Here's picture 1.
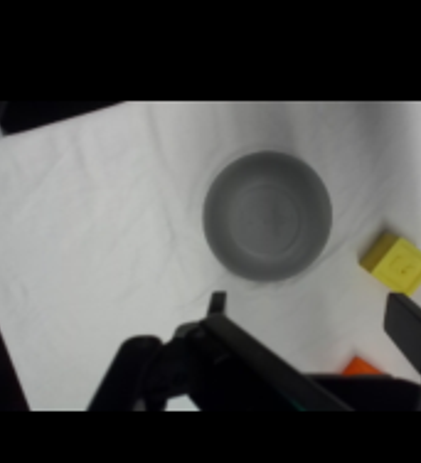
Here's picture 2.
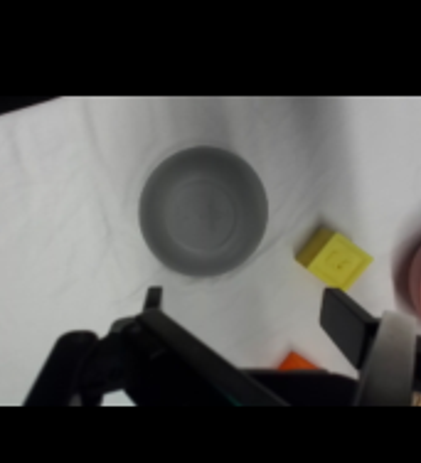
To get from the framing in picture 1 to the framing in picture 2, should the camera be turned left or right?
right
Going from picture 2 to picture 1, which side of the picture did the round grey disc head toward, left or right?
right
